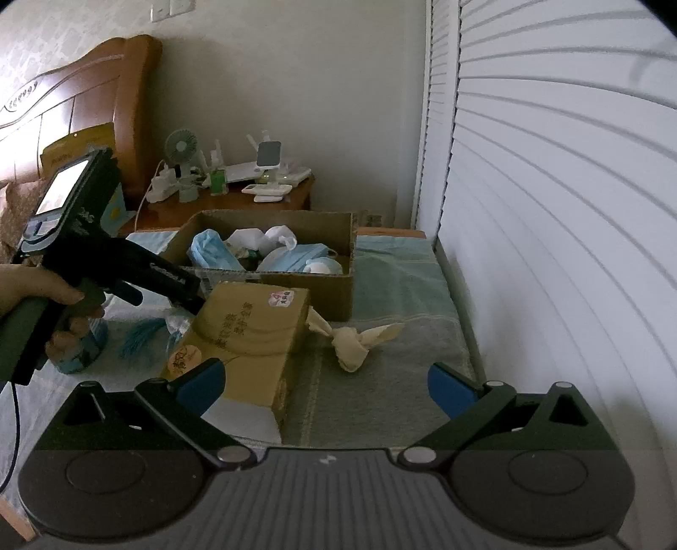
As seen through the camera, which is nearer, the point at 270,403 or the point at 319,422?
the point at 270,403

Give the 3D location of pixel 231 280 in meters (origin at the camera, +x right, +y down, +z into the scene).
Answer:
(-0.104, -0.010, 0.311)

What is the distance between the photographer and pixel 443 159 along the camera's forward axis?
46.3 cm

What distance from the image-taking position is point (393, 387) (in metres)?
0.263

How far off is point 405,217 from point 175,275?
0.902 m

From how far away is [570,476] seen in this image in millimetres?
40

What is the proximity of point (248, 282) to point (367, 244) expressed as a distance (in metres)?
0.211

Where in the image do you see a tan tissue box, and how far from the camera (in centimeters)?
[250,334], 24.1 centimeters

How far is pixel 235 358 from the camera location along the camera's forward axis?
221 millimetres

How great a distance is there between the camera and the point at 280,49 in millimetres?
732

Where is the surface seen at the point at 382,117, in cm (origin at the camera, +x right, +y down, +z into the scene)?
(14.6, -52.3, 84.4)

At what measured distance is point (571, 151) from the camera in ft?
0.489

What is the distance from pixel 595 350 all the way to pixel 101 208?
0.329 metres

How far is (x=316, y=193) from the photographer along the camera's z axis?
3.330 feet

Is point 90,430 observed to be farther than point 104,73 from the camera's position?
No

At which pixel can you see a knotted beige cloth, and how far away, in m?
(353, 343), 0.274 m

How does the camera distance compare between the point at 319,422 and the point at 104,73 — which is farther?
the point at 104,73

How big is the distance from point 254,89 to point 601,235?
98.4 centimetres

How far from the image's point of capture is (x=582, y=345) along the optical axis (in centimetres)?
14.3
